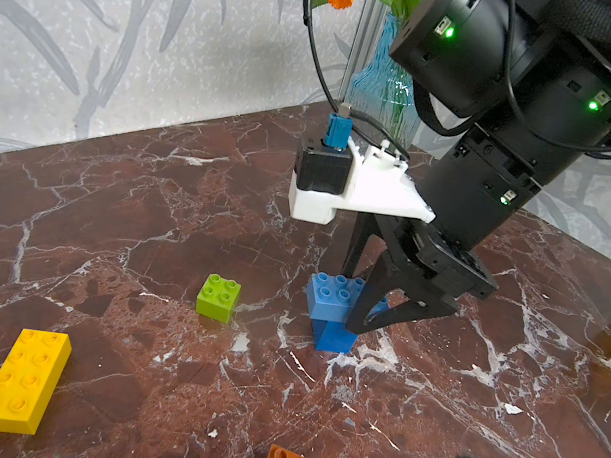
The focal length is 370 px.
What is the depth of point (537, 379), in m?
0.36
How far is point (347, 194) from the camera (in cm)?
23.2
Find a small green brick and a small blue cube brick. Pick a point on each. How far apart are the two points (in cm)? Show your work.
Small green brick: at (217, 299), depth ≈ 32.7 cm
Small blue cube brick: at (333, 292), depth ≈ 30.5 cm
Difference in the image plane ≈ 9.9 cm
Depth difference = 32.7 - 30.5 = 2.2 cm
Total distance = √(difference in the image plane² + depth difference²) = √(9.9² + 2.2²) = 10.1 cm
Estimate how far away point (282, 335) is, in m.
0.34
